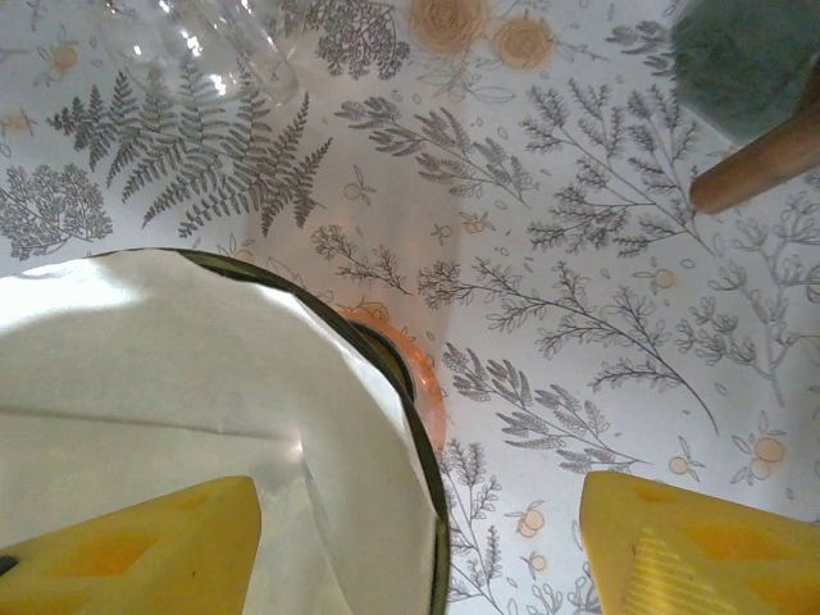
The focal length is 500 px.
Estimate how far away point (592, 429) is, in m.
0.241
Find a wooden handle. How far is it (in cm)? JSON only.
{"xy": [787, 150], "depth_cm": 17.2}
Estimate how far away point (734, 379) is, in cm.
23.7
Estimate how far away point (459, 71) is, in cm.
25.7
